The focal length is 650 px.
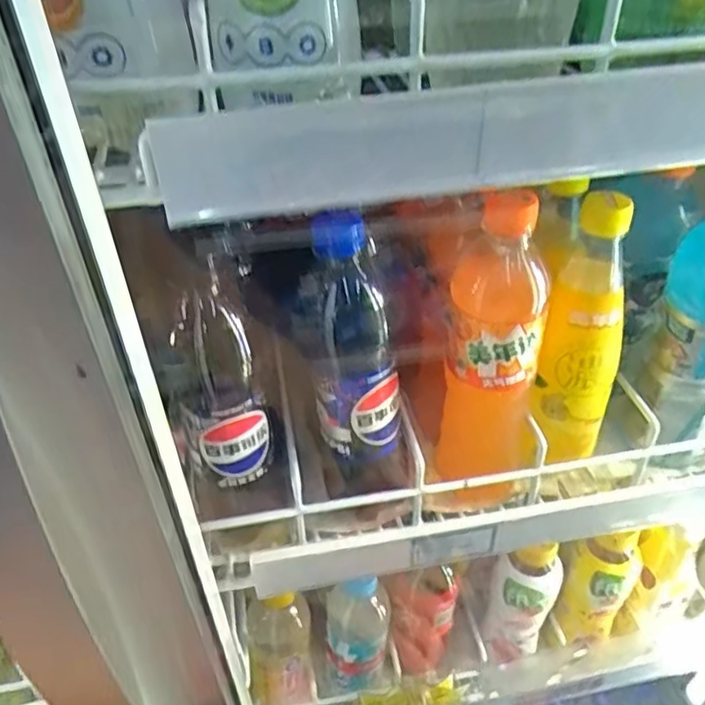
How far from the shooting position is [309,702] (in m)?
0.66

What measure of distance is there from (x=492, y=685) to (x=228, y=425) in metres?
0.47

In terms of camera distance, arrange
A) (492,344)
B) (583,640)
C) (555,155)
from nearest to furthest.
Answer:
(555,155), (492,344), (583,640)

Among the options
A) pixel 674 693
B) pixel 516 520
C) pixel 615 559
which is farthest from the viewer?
pixel 674 693

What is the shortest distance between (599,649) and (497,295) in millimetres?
484

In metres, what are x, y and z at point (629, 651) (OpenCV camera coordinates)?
(0.290, 0.313, 0.680)

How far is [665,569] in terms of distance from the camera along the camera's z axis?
2.236 ft

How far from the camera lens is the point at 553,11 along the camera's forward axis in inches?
11.20

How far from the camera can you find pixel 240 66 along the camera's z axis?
283mm

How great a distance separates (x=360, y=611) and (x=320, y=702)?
14.0cm

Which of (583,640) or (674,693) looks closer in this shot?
(583,640)

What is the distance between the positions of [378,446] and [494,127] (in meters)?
0.24

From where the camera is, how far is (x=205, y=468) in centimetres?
42.8

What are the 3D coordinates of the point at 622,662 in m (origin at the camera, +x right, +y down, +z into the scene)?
(0.281, 0.323, 0.676)

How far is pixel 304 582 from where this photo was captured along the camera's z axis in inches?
18.17

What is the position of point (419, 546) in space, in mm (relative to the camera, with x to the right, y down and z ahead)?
(48, 138, 461)

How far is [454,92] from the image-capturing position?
281 mm

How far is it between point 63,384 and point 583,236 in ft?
1.17

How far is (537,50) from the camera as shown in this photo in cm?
28.6

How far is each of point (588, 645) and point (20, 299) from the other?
2.319 feet

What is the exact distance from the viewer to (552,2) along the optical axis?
0.28m

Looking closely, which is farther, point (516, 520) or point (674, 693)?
point (674, 693)

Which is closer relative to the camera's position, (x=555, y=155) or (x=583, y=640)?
(x=555, y=155)
